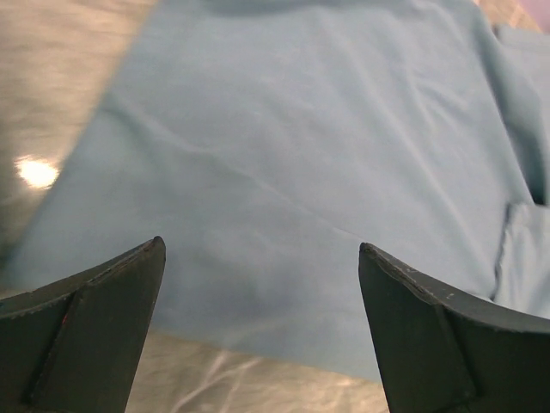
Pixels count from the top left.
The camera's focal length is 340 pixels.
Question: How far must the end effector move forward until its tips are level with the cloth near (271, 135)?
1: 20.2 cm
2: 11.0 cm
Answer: 2

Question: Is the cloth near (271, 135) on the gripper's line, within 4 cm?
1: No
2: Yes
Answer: 2

